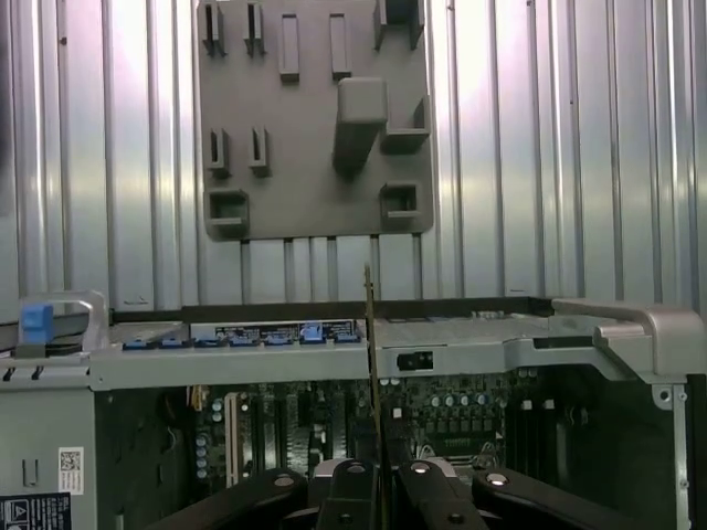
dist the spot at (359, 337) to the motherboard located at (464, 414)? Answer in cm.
18.3 cm
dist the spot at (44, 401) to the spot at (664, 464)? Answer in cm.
35.5 cm
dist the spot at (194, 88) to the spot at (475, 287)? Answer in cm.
32.0 cm
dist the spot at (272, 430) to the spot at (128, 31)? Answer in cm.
38.5 cm
